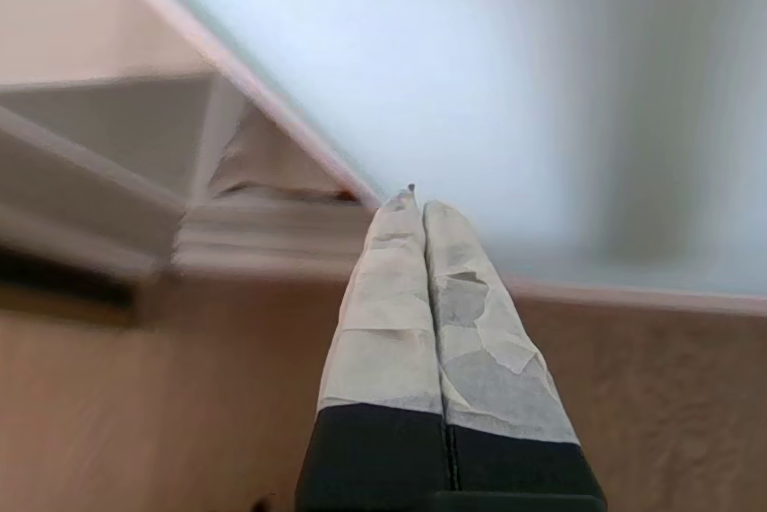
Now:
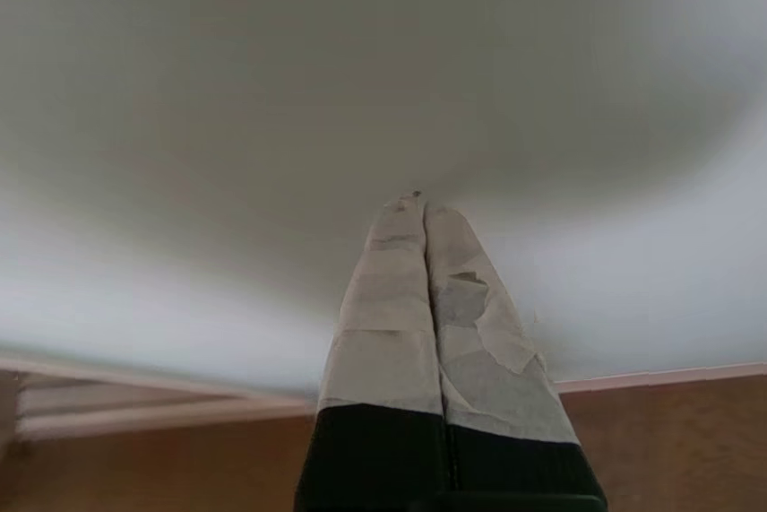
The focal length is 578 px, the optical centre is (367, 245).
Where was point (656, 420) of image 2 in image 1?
out of view
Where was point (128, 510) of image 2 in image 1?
[253, 345]
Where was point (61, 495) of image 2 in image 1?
[199, 323]
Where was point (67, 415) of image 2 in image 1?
[214, 255]
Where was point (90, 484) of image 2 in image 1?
[224, 318]
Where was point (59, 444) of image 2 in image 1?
[202, 281]
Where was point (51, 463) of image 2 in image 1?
[193, 295]
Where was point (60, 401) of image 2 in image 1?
[209, 242]
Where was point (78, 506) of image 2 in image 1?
[212, 334]
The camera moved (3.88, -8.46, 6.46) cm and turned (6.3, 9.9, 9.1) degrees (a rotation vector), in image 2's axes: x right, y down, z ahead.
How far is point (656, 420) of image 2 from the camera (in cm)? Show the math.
In image 1: out of view, so can't triangulate
Depth by eye ≈ 79.2 cm
